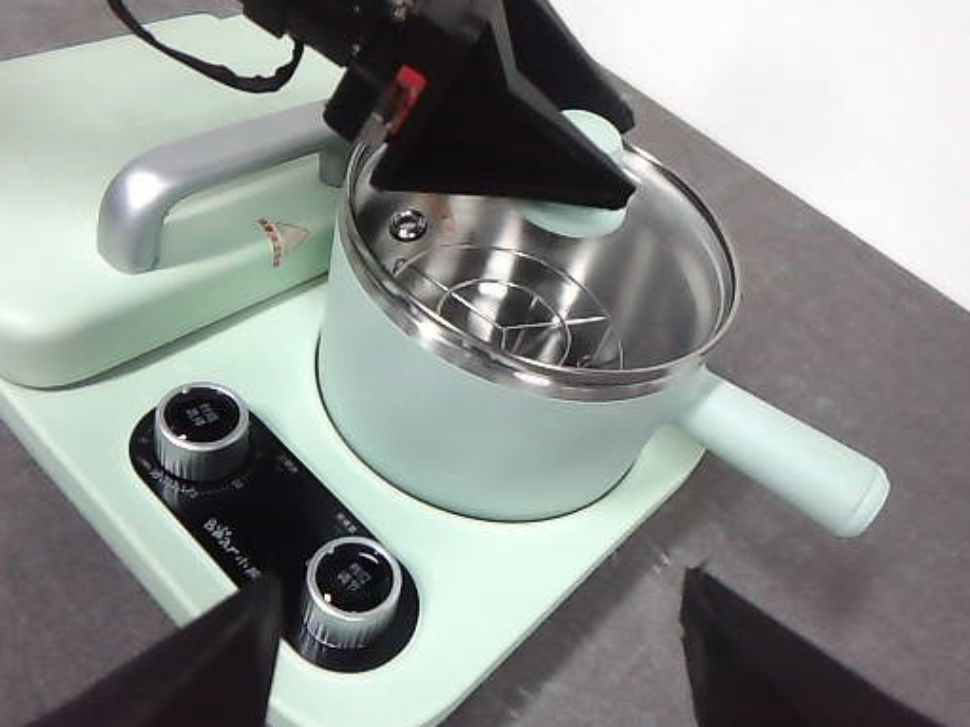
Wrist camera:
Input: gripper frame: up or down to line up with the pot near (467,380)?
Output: down
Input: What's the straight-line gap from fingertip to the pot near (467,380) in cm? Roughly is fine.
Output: 17 cm
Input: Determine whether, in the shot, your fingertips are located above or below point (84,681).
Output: above
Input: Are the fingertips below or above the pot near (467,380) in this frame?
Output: below
